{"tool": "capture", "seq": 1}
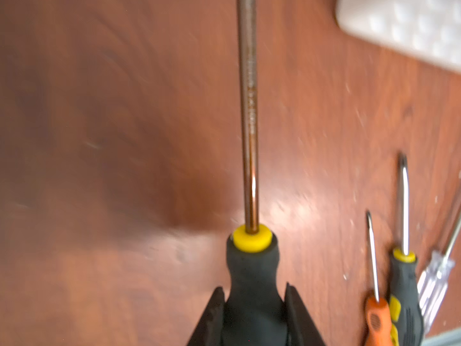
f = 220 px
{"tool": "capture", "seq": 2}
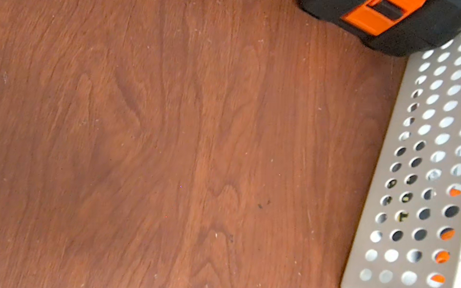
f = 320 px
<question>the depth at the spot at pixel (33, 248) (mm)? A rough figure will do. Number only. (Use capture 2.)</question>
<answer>165</answer>
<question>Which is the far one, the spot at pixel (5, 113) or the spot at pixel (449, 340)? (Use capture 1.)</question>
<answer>spot at pixel (449, 340)</answer>
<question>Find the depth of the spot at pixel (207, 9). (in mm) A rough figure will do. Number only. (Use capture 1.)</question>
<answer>113</answer>
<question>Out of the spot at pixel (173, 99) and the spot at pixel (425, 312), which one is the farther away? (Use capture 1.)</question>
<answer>spot at pixel (425, 312)</answer>
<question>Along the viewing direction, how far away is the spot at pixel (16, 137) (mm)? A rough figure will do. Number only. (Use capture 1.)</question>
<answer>120</answer>
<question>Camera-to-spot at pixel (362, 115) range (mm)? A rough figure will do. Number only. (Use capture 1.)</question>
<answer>135</answer>
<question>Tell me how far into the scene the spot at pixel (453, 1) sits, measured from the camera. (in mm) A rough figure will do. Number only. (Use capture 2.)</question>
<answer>294</answer>
